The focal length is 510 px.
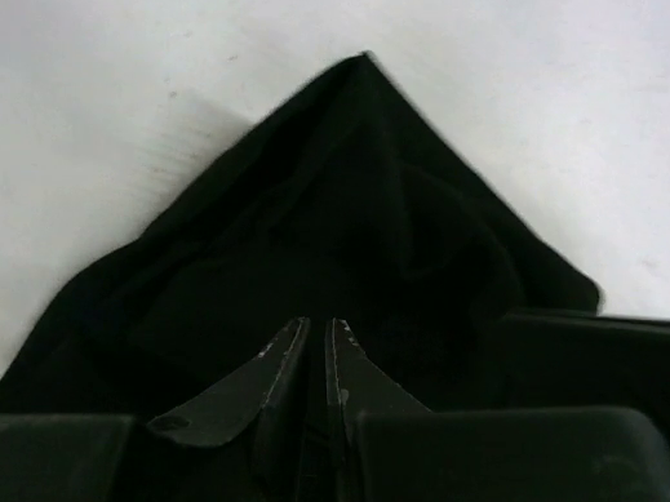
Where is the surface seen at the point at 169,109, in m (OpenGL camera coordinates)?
(-0.063, 0.054, -0.193)

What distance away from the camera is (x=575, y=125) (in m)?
0.292

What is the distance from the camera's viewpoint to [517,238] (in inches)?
10.16

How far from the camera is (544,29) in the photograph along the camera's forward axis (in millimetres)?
281

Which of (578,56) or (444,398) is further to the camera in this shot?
(578,56)

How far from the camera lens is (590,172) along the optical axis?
29.8cm

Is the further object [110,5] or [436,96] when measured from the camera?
[436,96]

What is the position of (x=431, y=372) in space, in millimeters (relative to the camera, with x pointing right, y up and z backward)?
(44, -56, -229)

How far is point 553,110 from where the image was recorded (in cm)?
28.4

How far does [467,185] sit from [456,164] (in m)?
0.012

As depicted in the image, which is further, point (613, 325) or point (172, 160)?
point (172, 160)

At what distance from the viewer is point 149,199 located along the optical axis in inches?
7.47

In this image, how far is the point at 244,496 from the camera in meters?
0.061

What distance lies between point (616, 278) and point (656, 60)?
14.3 cm

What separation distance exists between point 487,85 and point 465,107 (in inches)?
0.76

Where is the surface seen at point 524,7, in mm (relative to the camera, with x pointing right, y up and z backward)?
(102, 131, -275)

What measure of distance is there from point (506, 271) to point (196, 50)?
167 millimetres

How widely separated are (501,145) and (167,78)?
0.169m

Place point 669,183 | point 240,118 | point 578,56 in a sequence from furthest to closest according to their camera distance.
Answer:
1. point 669,183
2. point 578,56
3. point 240,118

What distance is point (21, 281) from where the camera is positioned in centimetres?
17.1

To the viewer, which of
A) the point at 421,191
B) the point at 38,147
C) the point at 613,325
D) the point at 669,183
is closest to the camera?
the point at 613,325

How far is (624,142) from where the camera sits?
1.023 ft

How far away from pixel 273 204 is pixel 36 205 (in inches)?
3.36
